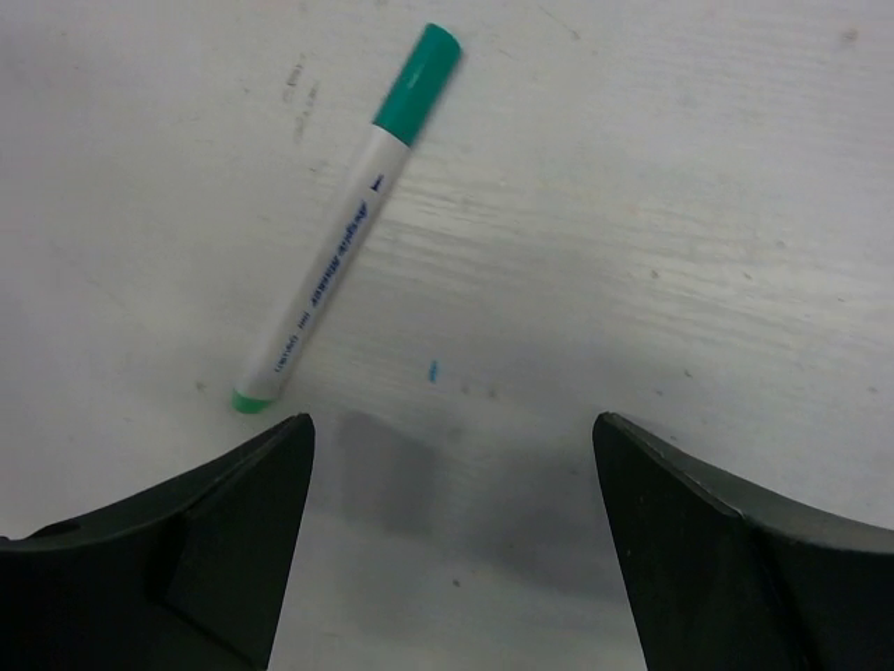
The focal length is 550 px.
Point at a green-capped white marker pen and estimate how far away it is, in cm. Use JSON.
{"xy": [373, 171], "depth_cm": 15.4}
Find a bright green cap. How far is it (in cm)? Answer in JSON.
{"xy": [243, 404], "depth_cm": 16.9}
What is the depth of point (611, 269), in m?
0.146
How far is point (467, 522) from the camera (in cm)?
16.0
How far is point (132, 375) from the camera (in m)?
0.179
